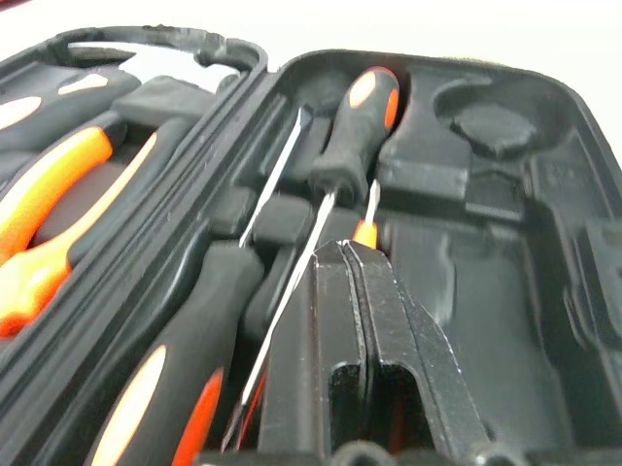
1. Need depth of point 101,180 from the camera. Use a full sentence.
The camera is separated from point 101,180 by 14.6 centimeters.
2. Which has the lower depth value, point 352,57 or point 22,404? Use a full sentence.
Between point 352,57 and point 22,404, the one that comes first in depth is point 22,404.
3. i need the depth for point 479,363
Use a full sentence.
The distance from the camera to point 479,363 is 10.9 centimeters.
